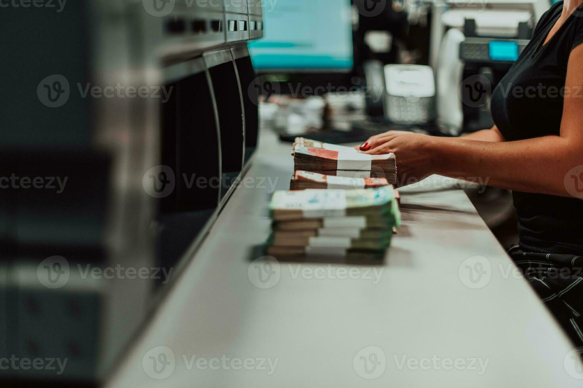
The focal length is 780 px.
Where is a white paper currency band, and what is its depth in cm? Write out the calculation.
Location: (345, 221)
Edge pixels: (323, 223), (365, 221)
Apparent span = √((365 − 323)² + (223 − 221)²) = 42 px
Actual span ≈ 4.5 cm
Distance = focal length × actual span / apparent span = 780 × 4.5 / 42 = 83.6 cm
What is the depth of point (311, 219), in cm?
82.3
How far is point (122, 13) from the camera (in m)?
0.619
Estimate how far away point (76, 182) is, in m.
0.632
